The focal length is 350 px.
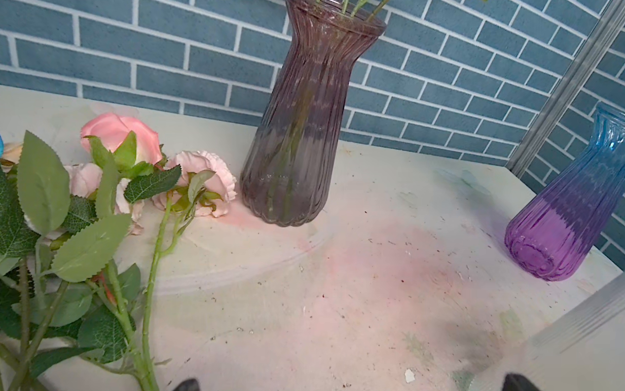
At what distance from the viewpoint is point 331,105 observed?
0.345 metres

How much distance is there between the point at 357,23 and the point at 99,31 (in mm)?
358

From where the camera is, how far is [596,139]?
402 millimetres

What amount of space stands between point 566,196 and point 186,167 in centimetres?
47.2

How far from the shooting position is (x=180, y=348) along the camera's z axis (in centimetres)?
26.3

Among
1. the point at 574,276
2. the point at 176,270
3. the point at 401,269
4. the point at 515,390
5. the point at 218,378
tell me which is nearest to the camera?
the point at 515,390

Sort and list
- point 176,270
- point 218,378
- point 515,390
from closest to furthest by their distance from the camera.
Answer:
point 515,390, point 218,378, point 176,270

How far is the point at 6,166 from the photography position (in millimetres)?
298

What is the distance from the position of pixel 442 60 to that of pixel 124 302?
0.600 m

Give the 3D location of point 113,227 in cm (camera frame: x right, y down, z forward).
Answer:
(-14.0, 2.1, 26.8)

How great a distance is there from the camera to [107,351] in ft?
0.799

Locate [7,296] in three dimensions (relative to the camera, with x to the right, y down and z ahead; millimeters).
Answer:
(-199, 61, 256)

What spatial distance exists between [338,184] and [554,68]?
1.950 feet

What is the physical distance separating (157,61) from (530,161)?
2.687ft

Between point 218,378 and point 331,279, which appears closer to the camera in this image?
point 218,378

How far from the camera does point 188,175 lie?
34.7cm

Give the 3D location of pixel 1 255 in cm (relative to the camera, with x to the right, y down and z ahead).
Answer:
(-19.8, 3.5, 25.0)

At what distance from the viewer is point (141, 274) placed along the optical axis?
29.9 centimetres

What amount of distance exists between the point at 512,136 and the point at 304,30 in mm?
689

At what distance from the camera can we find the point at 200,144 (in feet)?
1.499

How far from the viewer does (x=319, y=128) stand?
0.352 meters

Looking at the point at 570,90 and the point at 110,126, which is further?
the point at 570,90
